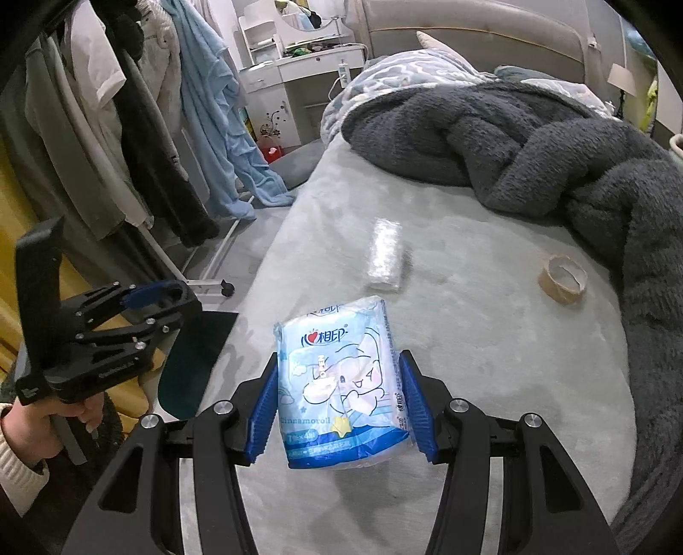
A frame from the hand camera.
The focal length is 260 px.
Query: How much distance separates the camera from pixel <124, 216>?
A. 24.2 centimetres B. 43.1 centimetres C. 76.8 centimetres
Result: B
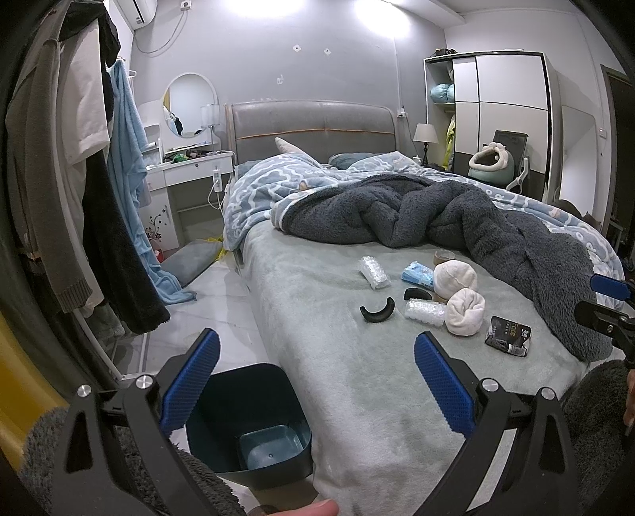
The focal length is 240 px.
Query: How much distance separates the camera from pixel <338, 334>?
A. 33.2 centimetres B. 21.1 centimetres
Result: A
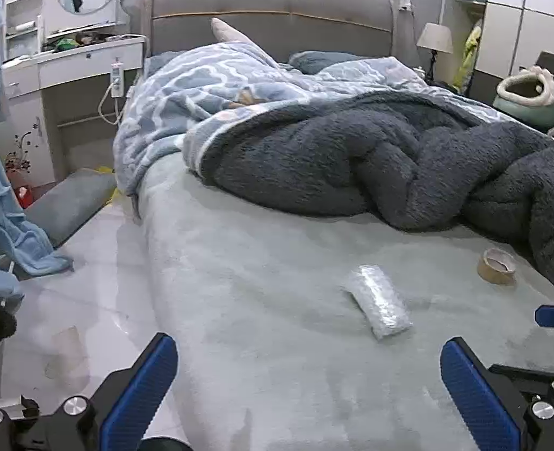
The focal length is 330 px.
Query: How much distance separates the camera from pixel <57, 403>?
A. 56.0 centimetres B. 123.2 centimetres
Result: A
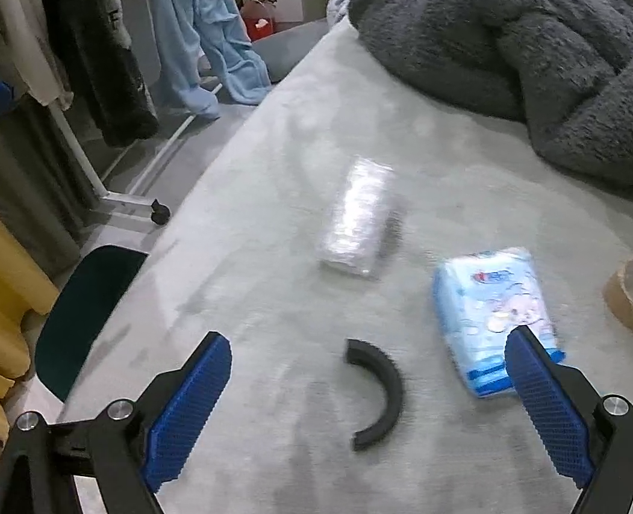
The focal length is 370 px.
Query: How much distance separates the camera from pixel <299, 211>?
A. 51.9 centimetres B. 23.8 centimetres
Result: B
